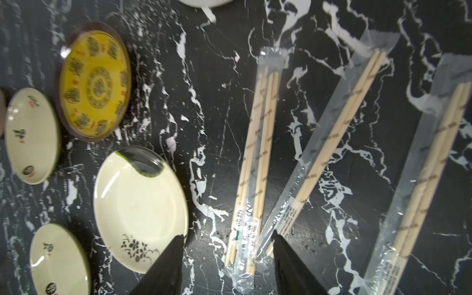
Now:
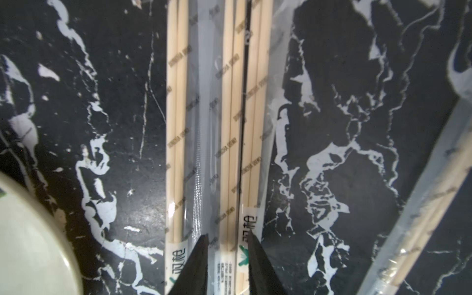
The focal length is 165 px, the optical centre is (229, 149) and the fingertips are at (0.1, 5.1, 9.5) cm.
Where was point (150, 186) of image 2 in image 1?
[223, 172]
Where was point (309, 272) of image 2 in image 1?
[327, 240]
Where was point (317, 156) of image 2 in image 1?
[323, 155]
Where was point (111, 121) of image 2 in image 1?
[208, 138]
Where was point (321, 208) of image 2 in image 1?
[330, 190]
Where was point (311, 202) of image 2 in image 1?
[322, 185]
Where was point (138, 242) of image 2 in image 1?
[215, 206]
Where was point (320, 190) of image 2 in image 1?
[327, 177]
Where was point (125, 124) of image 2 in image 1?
[214, 139]
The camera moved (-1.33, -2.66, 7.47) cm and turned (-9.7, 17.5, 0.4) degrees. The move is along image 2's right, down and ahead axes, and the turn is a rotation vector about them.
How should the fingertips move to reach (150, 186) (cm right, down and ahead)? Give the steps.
Match in image 1: (223, 172)
Lens distortion: small
Corrected for the turn = (223, 172) rotated by (9.7, -17.5, -0.4) degrees = (171, 144)
Parallax in y = 144 − 186 = -42 px
Pixels from centre = 144 − 149 = -5 px
Depth = (focal length × move down − pixels from centre × move ahead) ÷ parallax = (165 × (-2.66) − (-5) × 7.47) ÷ (-42) = (-438.9 − (-37.35)) ÷ (-42) = -401.55 ÷ (-42) = 9.6 cm
Right of the camera = (x − centre x) × depth ÷ focal length = (150 − 229) × 9.6 ÷ 165 = -4.6 cm
Down from the camera = (y − centre y) × depth ÷ focal length = (186 − 149) × 9.6 ÷ 165 = 2.2 cm
Offset = (right, down, depth) − fingertips = (-4.6, 2.2, 9.6) − (0.1, 5.1, 9.5) = (-4.7, -2.9, 0.1) cm
Is that point where the fingertips would close? no
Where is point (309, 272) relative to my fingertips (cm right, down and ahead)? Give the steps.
Match in image 1: (327, 240)
Lens distortion: small
Corrected for the turn = (327, 240) rotated by (9.7, -17.5, -0.4) degrees = (264, 198)
Parallax in y = 198 − 272 = -74 px
Pixels from centre = 198 − 149 = 49 px
Depth = (focal length × move down − pixels from centre × move ahead) ÷ parallax = (165 × (-2.66) − 49 × 7.47) ÷ (-74) = (-438.9 − 366.03) ÷ (-74) = -804.93 ÷ (-74) = 10.9 cm
Right of the camera ≈ 5.3 cm
Down from the camera ≈ 7.6 cm
Offset = (right, down, depth) − fingertips = (5.3, 7.6, 10.9) − (0.1, 5.1, 9.5) = (5.2, 2.5, 1.4) cm
Is that point where the fingertips would close? no
